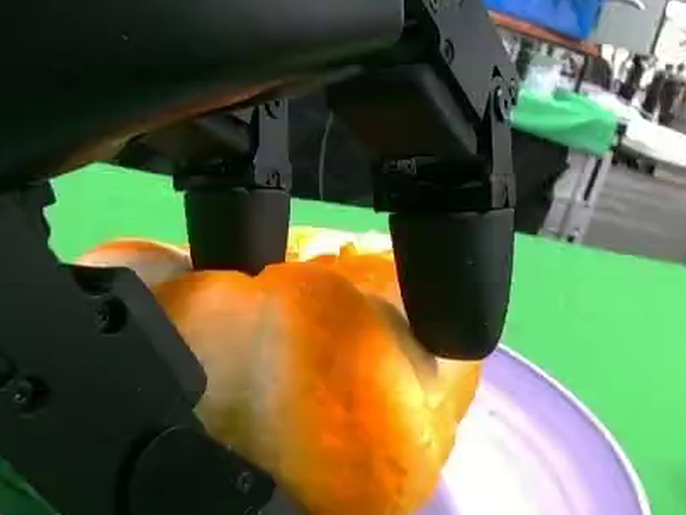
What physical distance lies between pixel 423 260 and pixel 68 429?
69mm

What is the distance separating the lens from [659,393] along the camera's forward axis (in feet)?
1.04

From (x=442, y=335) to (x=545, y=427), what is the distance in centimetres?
12.6

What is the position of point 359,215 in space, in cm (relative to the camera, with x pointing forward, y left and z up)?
(48.8, -1.3, 3.1)

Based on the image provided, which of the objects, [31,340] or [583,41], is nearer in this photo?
[31,340]

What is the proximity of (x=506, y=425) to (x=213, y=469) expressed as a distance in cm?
16.8

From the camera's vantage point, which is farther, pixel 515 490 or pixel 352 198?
pixel 352 198

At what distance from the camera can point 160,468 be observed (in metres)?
0.09

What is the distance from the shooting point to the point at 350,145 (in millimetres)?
920

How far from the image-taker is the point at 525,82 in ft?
3.18

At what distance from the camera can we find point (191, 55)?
6.8 centimetres

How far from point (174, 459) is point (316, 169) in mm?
838

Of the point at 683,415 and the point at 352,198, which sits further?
the point at 352,198

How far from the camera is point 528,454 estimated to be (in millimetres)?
230

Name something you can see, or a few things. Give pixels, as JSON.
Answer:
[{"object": "roll", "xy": [314, 383]}]

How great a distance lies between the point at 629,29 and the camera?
1.17 metres

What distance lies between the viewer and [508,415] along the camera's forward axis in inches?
9.71

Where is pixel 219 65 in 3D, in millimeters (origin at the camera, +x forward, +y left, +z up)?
(71, 13, 20)
